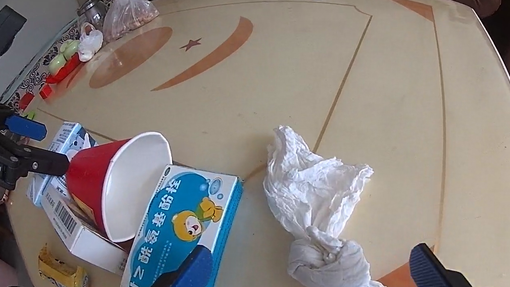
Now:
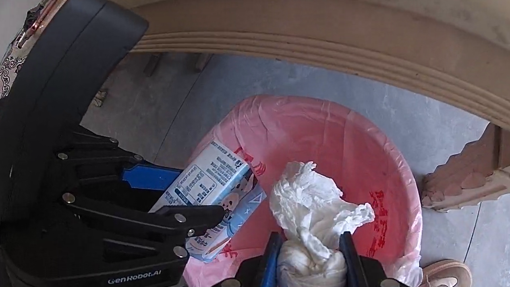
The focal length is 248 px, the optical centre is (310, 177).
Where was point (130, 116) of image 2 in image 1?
hidden
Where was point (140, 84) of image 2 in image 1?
hidden
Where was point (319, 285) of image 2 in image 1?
moved
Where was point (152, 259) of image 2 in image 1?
on the gripper
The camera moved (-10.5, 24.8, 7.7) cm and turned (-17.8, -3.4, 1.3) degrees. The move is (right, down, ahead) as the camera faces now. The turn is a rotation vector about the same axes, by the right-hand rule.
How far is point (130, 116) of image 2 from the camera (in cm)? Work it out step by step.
Same point in image 1: hidden, so can't triangulate
Depth by eye ≈ 64.0 cm
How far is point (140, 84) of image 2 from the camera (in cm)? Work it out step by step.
Same point in image 1: hidden, so can't triangulate
Depth by eye ≈ 66.7 cm
